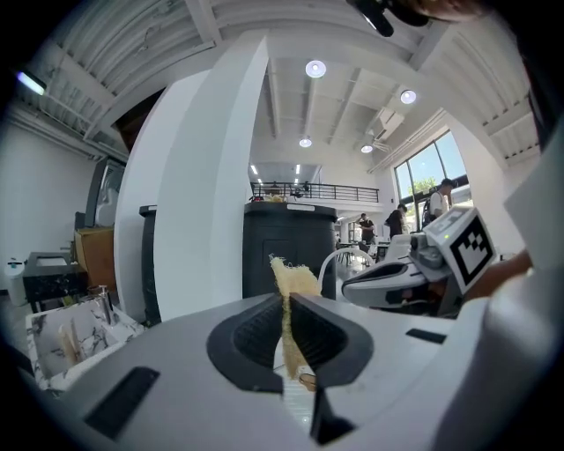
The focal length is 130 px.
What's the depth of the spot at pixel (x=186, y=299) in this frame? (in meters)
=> 0.283
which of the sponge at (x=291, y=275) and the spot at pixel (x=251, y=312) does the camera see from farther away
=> sponge at (x=291, y=275)
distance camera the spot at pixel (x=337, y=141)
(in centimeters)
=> 531.1
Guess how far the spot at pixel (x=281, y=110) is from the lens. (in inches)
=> 168.0
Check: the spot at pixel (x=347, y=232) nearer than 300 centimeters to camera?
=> No
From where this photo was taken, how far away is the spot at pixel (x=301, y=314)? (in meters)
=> 0.088
